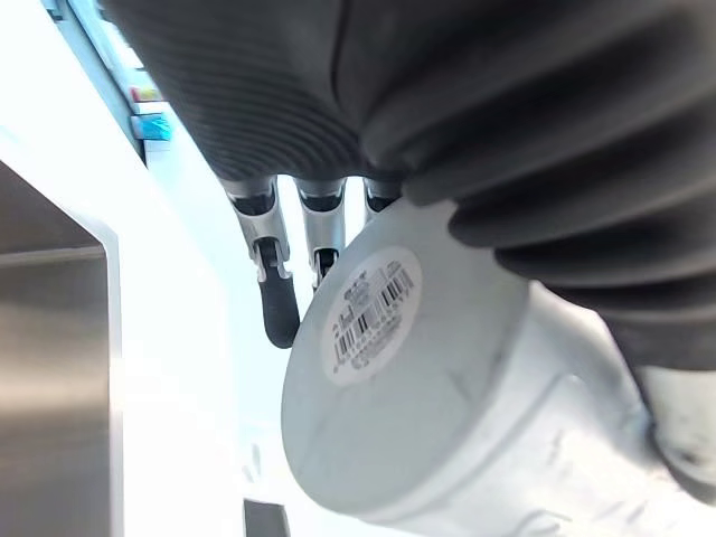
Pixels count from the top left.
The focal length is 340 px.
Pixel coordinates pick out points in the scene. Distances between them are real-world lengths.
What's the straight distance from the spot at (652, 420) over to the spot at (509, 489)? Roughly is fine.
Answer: Around 0.03 metres, point to point.
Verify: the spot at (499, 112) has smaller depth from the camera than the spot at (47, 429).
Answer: Yep
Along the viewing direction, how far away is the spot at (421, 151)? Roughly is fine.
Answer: Estimated at 0.06 metres.
